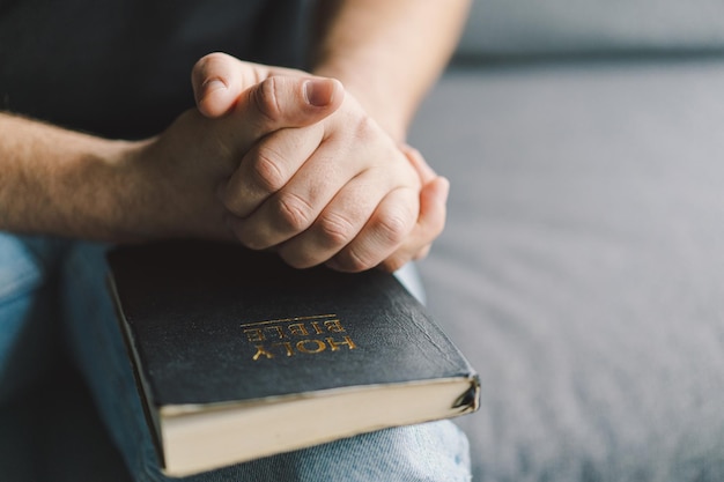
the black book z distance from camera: 466 mm
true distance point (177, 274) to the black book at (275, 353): 99 mm
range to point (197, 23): 673 mm
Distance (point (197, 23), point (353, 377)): 308 mm
